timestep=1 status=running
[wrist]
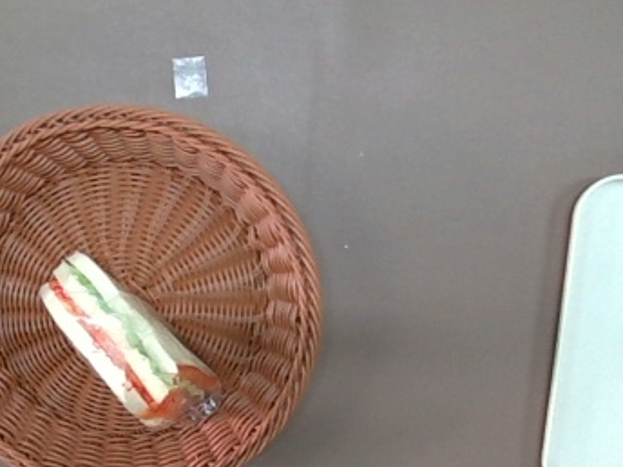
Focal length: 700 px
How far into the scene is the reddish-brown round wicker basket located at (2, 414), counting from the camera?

The depth is 50.8 centimeters.

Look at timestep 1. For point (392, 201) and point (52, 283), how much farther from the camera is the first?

7.7 centimeters farther.

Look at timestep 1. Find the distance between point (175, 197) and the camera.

It's 53.4 centimeters away.

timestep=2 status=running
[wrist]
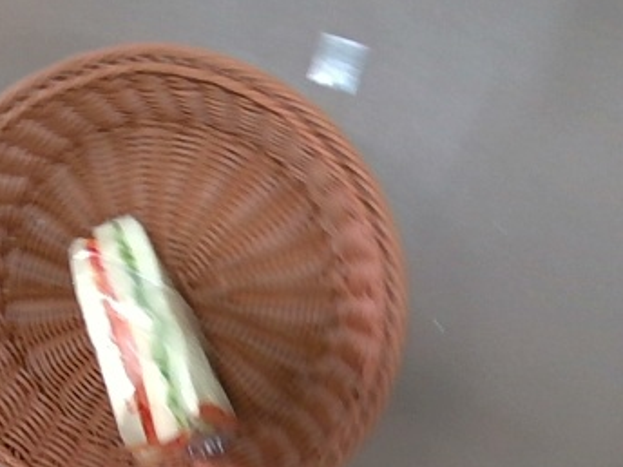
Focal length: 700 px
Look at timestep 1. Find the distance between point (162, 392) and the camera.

Close to 43.4 centimeters.

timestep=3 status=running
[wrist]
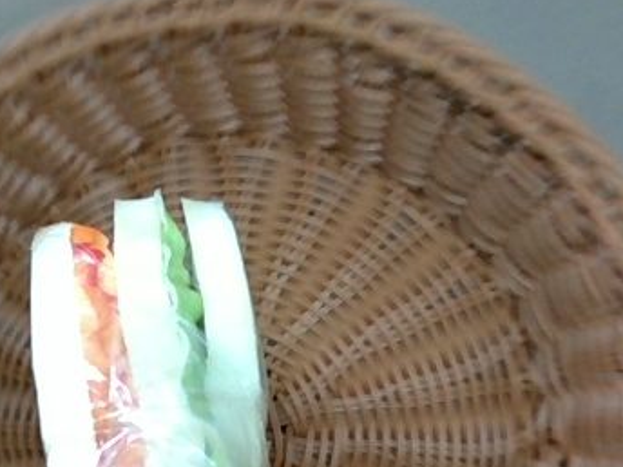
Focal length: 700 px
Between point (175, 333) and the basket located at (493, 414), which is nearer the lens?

The closer one is point (175, 333).

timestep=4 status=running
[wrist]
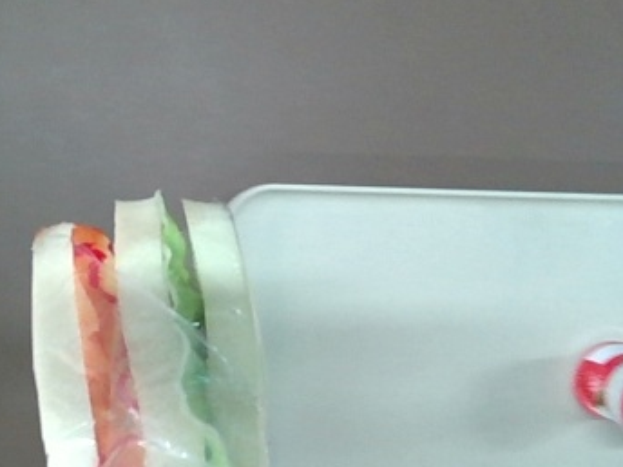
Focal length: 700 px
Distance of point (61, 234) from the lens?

Estimated at 16.3 centimeters.

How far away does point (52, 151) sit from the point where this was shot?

Roughly 40.5 centimeters from the viewpoint.

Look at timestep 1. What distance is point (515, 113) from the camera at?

57.2 centimeters or so.

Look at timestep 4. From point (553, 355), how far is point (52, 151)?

About 33.3 centimeters apart.

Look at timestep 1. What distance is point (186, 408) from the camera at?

Approximately 48.1 centimeters.

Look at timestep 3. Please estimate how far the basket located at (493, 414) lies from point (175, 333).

About 14.9 centimeters apart.

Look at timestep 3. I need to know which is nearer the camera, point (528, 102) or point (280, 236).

It's point (528, 102).

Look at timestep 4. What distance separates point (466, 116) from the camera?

I'd estimate 44.4 centimeters.

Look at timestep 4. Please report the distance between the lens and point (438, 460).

That's 44.7 centimeters.

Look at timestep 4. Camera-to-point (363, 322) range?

Looks like 43.5 centimeters.

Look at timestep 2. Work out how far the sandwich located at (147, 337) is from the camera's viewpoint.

Somewhere near 36.8 centimeters.

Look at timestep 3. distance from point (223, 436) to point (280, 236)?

Straight line: 13.2 centimeters.

